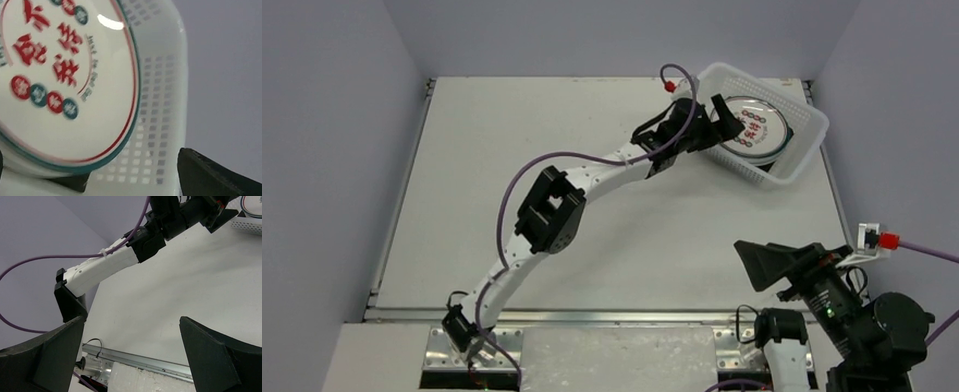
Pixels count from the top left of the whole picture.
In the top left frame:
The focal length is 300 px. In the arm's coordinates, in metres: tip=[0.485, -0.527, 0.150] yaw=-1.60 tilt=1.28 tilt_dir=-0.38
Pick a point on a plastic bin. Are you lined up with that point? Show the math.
Plastic bin: pixel (158, 110)
Where the gripper would land if it went straight down: (28, 160)
Offset right in the picture ~ 0.175 m
Offset up in the picture ~ 0.069 m
Picture right, in the arm's axes = (cos(yaw), sin(yaw)) = (cos(-1.60), sin(-1.60)) = (-0.029, -1.000)
Picture up, in the arm's axes = (-sin(yaw), cos(yaw)) = (1.000, -0.029)
Move = offset right * picture right + offset up * picture up = 0.175 * (-0.029, -1.000) + 0.069 * (1.000, -0.029) = (0.064, -0.177) m
New position = tip + move = (0.485, -0.527) + (0.064, -0.177) = (0.549, -0.704) m
Distance to move = sqrt(0.064**2 + (-0.177)**2) = 0.188 m
Lined up (within 0.02 m)? 0.188 >= 0.02, so no
